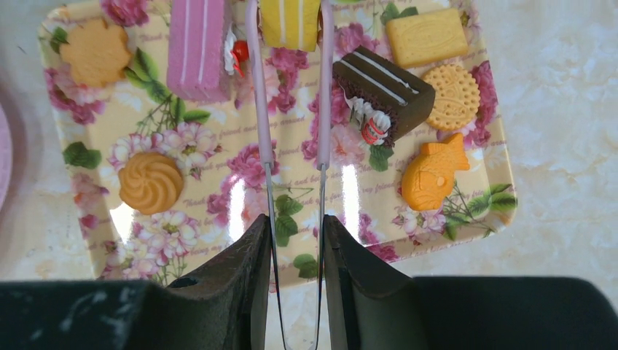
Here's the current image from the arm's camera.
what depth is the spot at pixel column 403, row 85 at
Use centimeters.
19.2 centimeters
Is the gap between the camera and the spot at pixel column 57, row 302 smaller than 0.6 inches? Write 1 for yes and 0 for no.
0
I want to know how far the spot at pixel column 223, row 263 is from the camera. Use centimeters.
8.8 centimeters
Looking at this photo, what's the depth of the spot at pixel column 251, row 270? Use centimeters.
8.3 centimeters
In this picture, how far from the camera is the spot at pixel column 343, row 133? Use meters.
0.227 meters
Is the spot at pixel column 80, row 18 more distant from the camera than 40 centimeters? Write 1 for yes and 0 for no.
0
